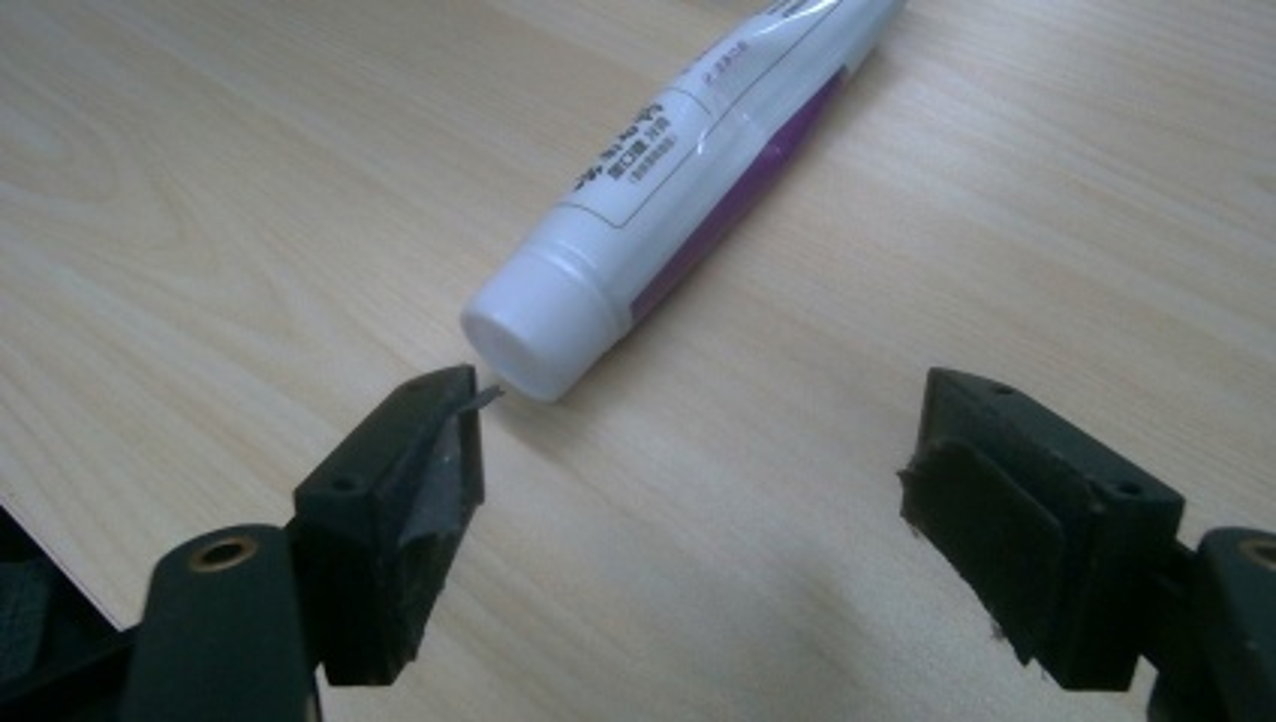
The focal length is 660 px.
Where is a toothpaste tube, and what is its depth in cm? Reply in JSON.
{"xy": [693, 166], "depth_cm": 14.7}
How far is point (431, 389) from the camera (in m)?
0.085
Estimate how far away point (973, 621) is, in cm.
12.3
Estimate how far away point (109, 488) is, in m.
0.137
